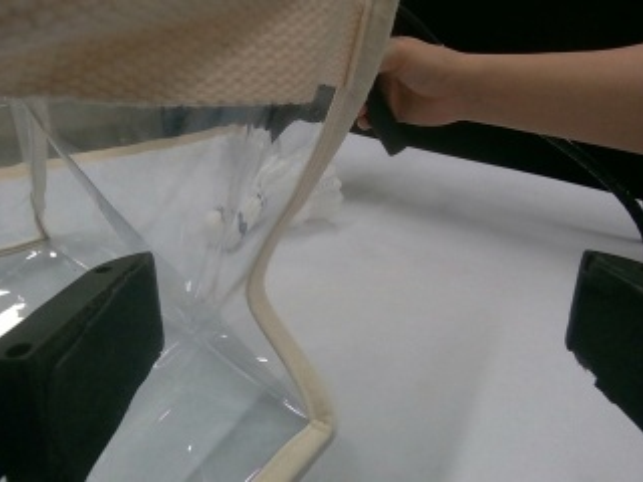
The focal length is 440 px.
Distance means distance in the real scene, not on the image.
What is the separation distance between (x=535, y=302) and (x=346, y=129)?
0.21 metres

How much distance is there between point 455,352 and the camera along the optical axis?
0.766ft

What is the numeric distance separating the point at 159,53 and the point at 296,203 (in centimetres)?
9.8

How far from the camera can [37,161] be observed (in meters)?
0.26

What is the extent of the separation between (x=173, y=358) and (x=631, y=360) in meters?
0.19

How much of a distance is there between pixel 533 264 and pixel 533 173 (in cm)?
30.2

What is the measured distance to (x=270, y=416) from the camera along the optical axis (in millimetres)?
182

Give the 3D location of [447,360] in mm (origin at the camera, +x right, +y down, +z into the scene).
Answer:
(65, 62, 227)

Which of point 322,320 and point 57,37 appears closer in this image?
point 57,37

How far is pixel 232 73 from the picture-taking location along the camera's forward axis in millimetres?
71

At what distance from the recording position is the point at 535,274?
0.33 m

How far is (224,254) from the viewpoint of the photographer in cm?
30.5

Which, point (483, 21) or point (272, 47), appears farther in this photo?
point (483, 21)

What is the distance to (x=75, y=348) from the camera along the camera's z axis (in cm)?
6.0

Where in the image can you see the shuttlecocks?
(238, 215)

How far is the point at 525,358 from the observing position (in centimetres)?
23.5

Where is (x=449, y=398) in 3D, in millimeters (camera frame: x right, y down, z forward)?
(59, 73, 203)

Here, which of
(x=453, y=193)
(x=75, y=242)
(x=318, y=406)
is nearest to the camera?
(x=318, y=406)
